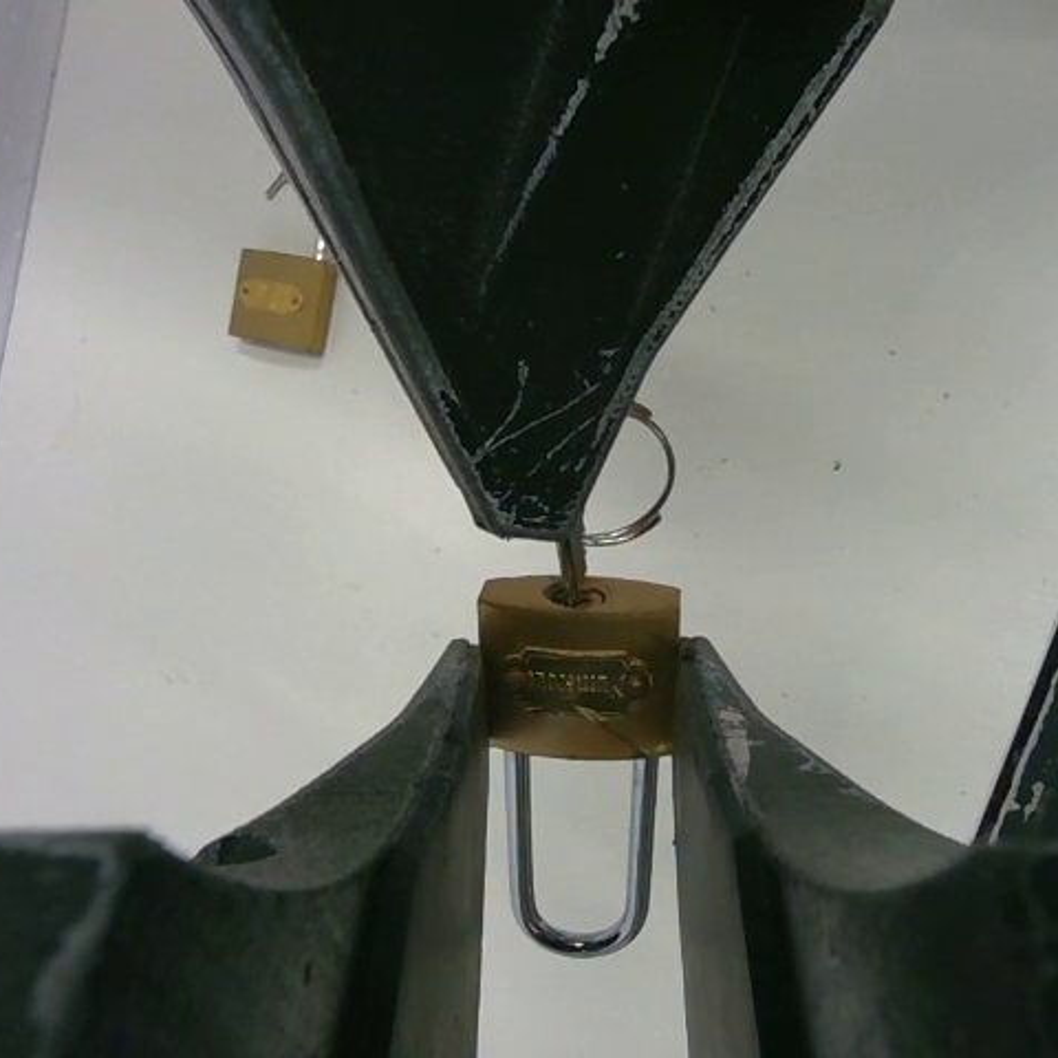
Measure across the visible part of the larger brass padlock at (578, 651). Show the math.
Real span ≈ 2.6 cm
Edge pixels: (575, 759), (580, 591)
Span in the image = √((580 − 575)² + (759 − 591)²) = 168 px
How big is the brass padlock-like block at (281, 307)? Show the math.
Real span ≈ 5.0 cm
Edge pixels: (275, 346), (290, 257)
Span in the image = √((290 − 275)² + (346 − 257)²) = 90 px
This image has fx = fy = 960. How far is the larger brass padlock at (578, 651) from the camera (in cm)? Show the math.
Distance from the camera = focal length × real span / span in the image = 960 × 2.6 / 168 = 14.9 cm
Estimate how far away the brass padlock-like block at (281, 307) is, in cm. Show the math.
Distance from the camera = focal length × real span / span in the image = 960 × 5.0 / 90 = 53.3 cm
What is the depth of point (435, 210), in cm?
9.6
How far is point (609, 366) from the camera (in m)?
0.116
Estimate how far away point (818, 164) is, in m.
0.395
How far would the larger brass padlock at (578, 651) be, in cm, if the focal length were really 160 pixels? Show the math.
Distance from the camera = focal length × real span / span in the image = 160 × 2.6 / 168 = 2.5 cm
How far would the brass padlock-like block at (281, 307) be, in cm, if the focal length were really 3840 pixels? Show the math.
Distance from the camera = focal length × real span / span in the image = 3840 × 5.0 / 90 = 213.3 cm
